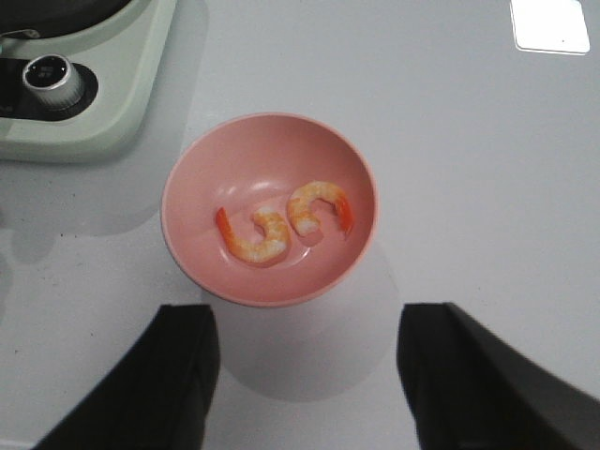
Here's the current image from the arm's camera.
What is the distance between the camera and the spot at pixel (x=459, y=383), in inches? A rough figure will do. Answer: Looks like 3 inches.
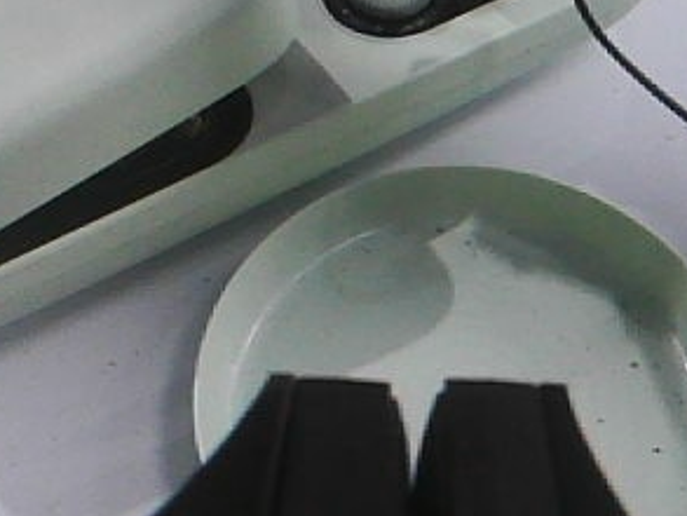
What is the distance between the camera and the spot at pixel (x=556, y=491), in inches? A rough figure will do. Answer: Looks like 4 inches.
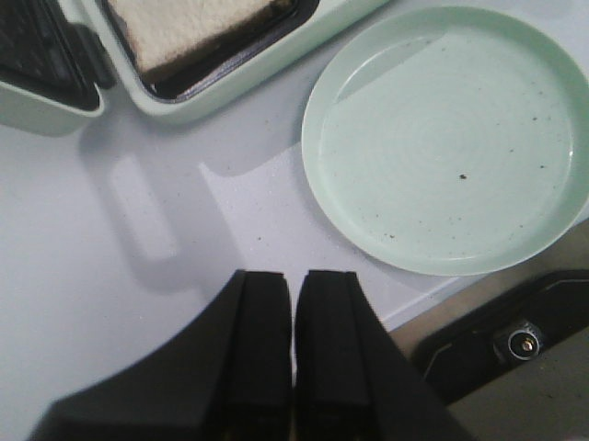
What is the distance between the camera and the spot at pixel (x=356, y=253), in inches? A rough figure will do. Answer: Looks like 12 inches.
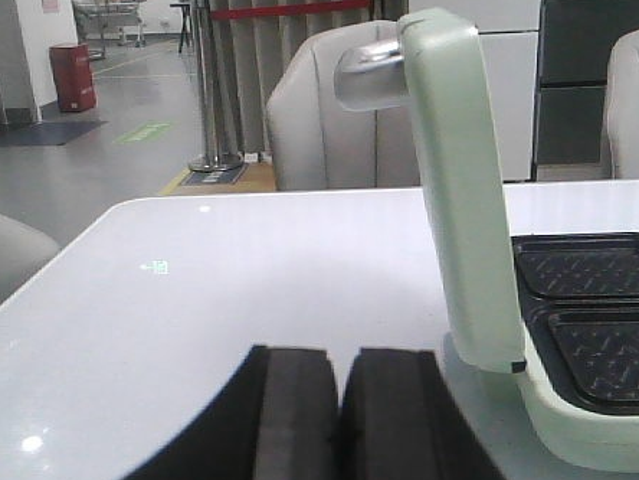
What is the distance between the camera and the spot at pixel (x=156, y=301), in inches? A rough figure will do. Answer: Looks like 25 inches.
